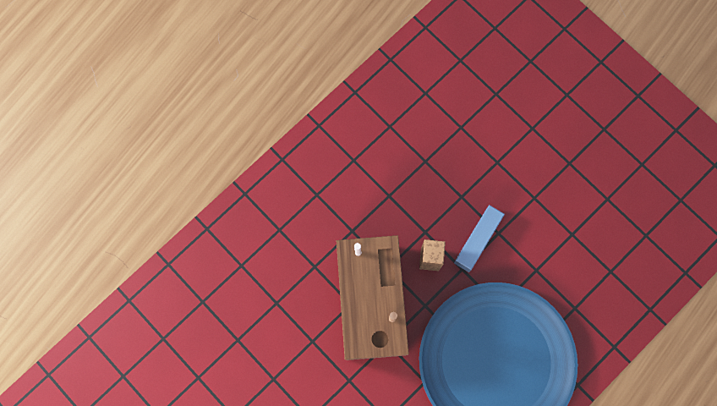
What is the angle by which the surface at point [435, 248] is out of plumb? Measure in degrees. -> About 90 degrees.
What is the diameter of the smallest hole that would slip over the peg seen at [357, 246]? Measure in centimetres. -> About 0.5cm.
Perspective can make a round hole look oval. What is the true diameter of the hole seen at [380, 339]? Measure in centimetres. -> About 1.4cm.
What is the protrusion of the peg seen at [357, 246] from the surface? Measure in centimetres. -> About 3.7cm.
